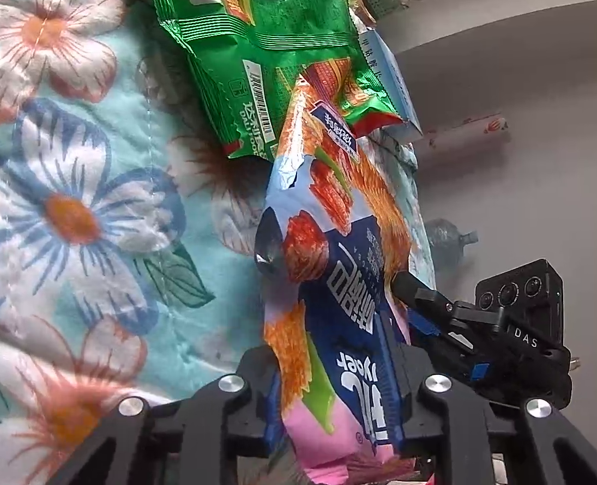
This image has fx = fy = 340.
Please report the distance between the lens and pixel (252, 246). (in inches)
Depth: 5.6 in.
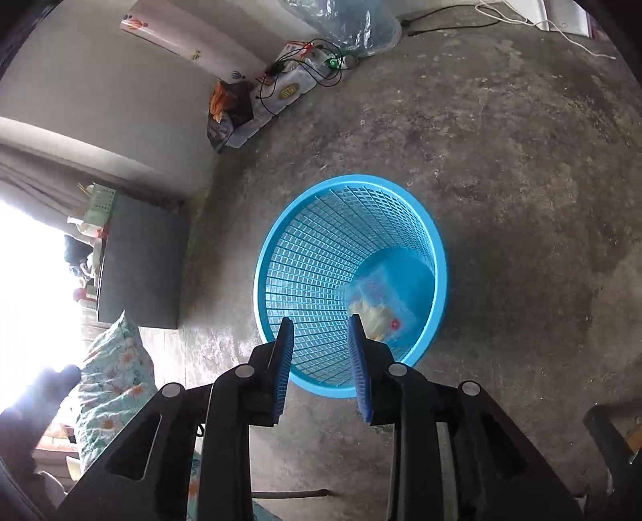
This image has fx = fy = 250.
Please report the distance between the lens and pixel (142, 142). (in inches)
Depth: 30.1 in.
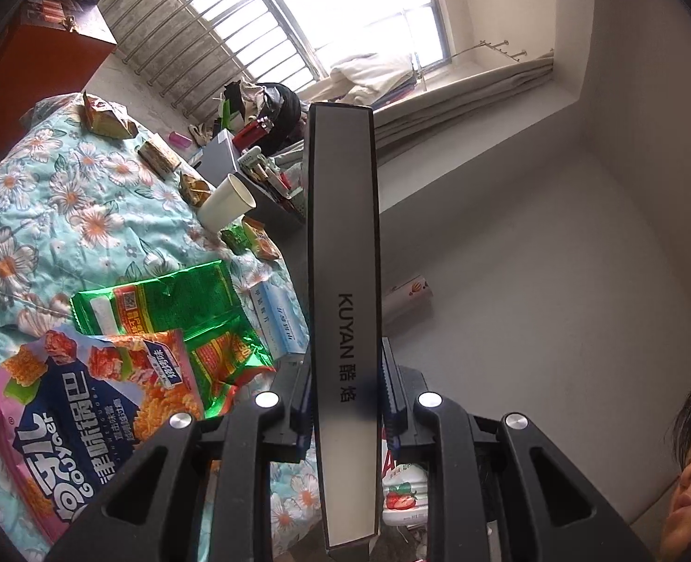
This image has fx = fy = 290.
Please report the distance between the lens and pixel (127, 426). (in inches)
Depth: 5.7 in.
